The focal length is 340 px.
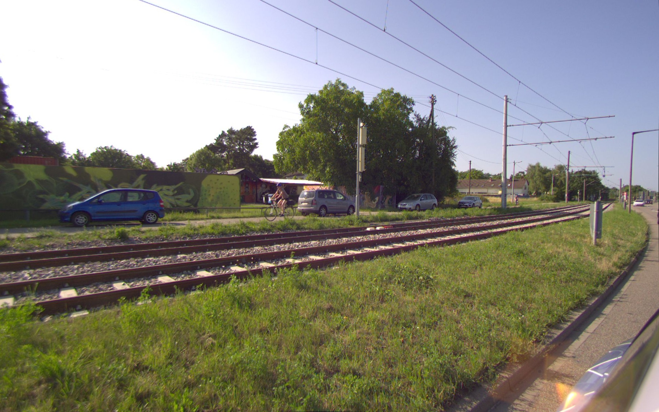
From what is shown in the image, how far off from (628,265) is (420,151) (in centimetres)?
2866

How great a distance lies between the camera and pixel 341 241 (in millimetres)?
10119

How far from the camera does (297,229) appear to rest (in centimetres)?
1274

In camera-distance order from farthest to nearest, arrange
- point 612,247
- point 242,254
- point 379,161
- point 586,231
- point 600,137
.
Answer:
point 379,161
point 600,137
point 586,231
point 612,247
point 242,254

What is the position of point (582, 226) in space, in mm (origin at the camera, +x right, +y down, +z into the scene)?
(9736, 898, 12874)

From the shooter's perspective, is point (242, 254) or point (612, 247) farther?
point (612, 247)

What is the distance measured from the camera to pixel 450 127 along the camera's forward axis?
125ft

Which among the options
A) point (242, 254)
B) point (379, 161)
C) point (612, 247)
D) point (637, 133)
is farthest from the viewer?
point (637, 133)

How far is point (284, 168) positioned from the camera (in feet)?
131

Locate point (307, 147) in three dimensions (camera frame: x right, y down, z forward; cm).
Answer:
(-176, -522, 3379)

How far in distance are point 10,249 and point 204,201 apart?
1868 cm

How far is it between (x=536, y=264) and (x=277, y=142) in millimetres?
32434

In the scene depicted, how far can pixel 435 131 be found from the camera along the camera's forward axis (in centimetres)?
3711

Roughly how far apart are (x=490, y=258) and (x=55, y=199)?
937 inches

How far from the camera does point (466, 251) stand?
6598 mm

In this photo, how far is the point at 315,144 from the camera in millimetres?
33126

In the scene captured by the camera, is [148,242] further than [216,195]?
No

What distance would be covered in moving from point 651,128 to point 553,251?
4127 centimetres

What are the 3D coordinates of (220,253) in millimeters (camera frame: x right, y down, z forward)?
(-2316, 1086, 7536)

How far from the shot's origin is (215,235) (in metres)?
10.6

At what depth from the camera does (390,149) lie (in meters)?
33.2

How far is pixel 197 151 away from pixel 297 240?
6083 centimetres

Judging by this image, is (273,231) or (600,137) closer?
(273,231)
